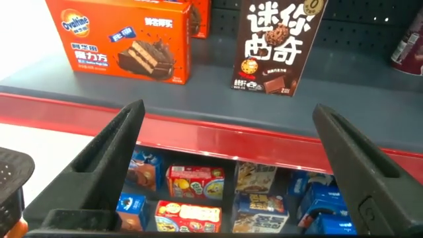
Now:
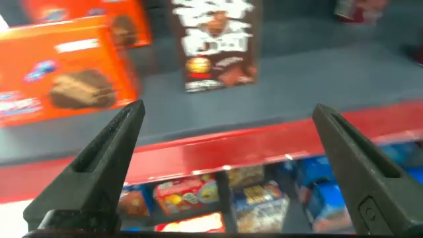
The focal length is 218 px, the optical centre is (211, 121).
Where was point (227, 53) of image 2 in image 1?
[274, 62]
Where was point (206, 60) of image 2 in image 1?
[254, 63]
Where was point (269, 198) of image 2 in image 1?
[272, 209]
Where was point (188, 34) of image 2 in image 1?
[251, 38]
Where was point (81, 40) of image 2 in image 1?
[162, 19]
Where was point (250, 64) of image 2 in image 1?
[295, 79]
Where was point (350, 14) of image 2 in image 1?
[404, 62]
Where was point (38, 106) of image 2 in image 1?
[106, 62]
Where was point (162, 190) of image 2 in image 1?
[174, 171]
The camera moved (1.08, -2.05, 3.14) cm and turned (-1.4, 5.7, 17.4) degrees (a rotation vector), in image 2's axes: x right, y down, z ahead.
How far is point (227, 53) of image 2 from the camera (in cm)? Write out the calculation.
Match in image 1: (274, 62)
Lens distortion: small
Corrected for the turn = (274, 62) rotated by (1.4, -5.7, -17.4) degrees = (231, 45)
Shift in y = 45 - 53 = -8 px, too small to triangulate
Depth by eye ≈ 24.6 cm
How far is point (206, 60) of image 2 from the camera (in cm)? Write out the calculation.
Match in image 1: (254, 63)
Lens distortion: small
Corrected for the turn = (254, 63) rotated by (1.4, -5.7, -17.4) degrees = (212, 51)
Shift in y = 51 - 60 = -9 px, too small to triangulate
Depth by eye ≈ 24.8 cm
